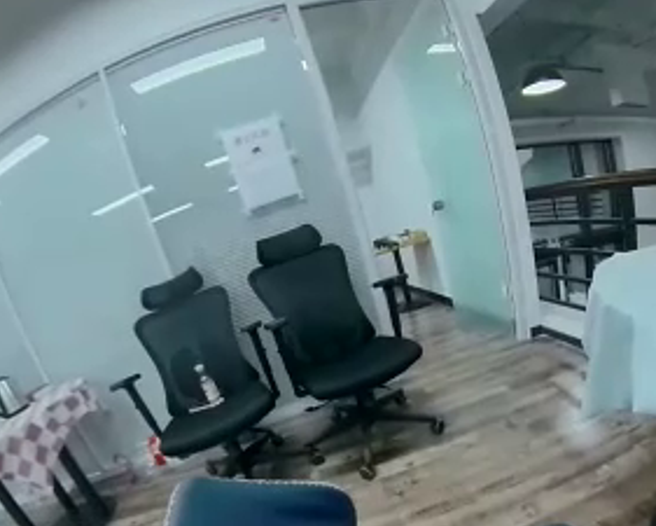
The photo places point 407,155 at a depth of 3.48 metres.
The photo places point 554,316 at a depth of 2.20 metres.
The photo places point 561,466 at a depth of 0.97 metres.
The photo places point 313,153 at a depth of 2.05 metres.
